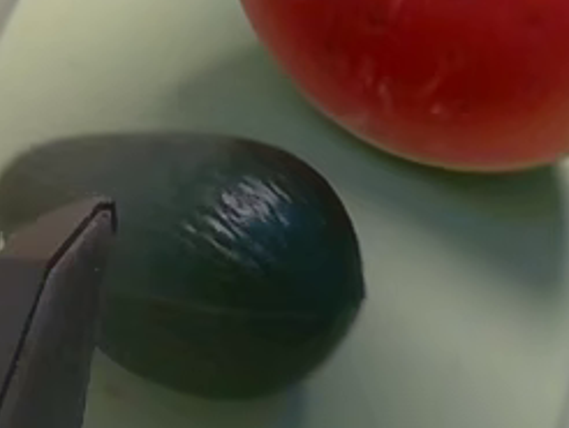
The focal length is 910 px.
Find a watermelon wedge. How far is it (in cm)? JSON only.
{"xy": [459, 56], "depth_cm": 21.9}
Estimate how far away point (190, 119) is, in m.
0.268
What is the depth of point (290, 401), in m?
0.218
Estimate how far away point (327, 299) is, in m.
0.178
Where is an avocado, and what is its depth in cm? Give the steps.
Pixel: (237, 262)
Edge pixels: (175, 135), (175, 389)
Span in the image = 389 - 135 = 254 px
Physical span ≈ 5.3 cm
Depth = focal length · physical span / span in the image = 910 · 5.3 / 254 = 19.0 cm
